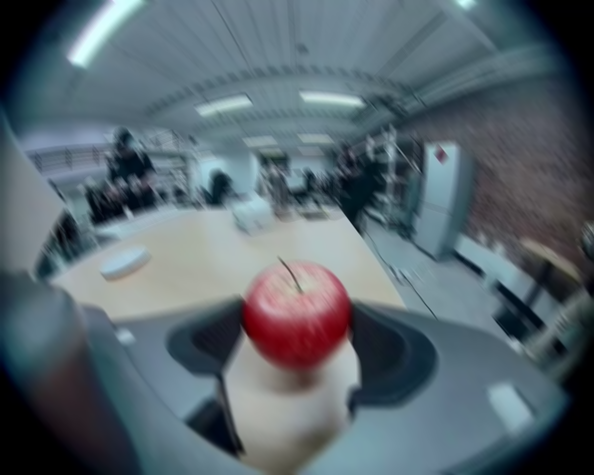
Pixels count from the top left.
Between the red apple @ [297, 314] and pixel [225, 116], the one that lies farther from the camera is pixel [225, 116].
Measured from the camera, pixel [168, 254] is 0.3 m away.
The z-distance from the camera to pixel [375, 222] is 2.9 m.
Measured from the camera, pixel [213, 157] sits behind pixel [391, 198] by 2.4 m.
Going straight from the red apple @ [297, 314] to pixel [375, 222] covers 3.4 m.
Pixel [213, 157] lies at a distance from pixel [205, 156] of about 0.4 m.
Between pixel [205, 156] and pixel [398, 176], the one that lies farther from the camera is pixel [205, 156].
